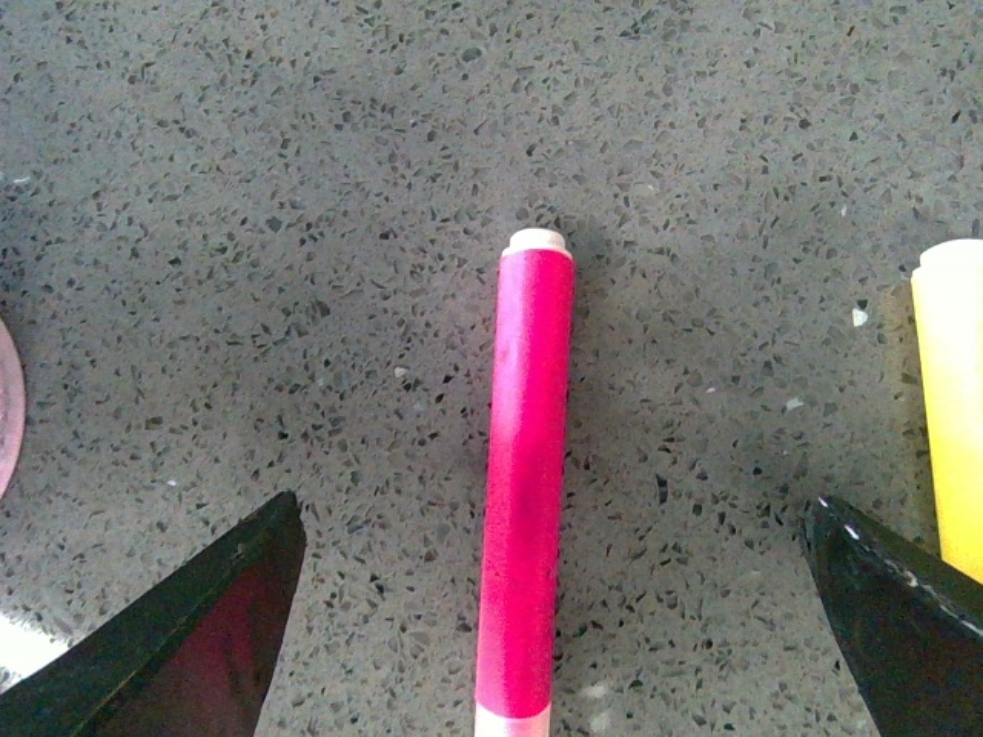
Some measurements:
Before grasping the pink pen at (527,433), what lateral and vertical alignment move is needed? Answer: Lining up the fingers on the pink pen at (527,433) means moving them 0.001 m left and 0.000 m up.
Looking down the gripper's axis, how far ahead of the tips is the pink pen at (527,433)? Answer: Projected onto the approach axis, the distance from the fingertips to the pink pen at (527,433) comes to 0.022 m.
